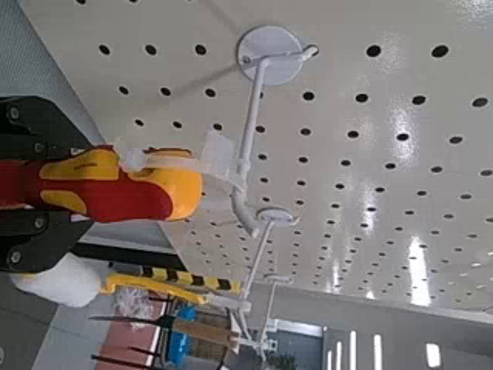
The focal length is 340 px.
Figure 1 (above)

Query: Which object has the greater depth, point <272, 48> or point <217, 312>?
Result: Point <217, 312>, I'd say.
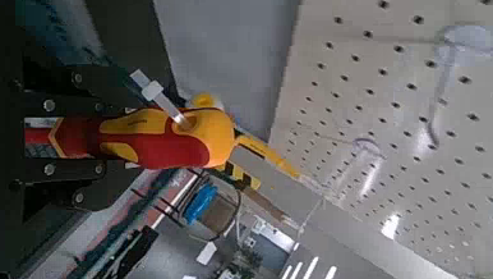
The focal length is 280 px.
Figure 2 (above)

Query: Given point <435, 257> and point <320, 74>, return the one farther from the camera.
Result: Point <435, 257>.
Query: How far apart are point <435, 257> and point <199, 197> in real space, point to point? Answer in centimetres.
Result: Looks like 188.8 centimetres.
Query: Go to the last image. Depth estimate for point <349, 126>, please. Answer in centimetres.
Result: Roughly 33.9 centimetres.
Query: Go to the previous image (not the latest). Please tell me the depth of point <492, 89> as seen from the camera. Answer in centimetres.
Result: Point <492, 89> sits about 17.1 centimetres away.
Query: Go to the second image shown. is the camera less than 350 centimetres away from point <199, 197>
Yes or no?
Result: Yes.
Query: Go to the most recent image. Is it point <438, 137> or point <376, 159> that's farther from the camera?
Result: Point <376, 159> is further away.
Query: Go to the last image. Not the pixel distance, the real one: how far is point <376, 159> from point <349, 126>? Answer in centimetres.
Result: Roughly 6.1 centimetres.
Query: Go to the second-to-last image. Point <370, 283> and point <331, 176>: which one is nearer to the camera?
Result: Should be point <331, 176>.
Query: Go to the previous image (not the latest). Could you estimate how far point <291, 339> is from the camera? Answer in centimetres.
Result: About 443.7 centimetres from the camera.
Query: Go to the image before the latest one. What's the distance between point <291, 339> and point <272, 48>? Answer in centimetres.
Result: That's roughly 480.7 centimetres.
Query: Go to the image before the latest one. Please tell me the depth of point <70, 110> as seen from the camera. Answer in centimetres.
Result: Depth: 28.3 centimetres.
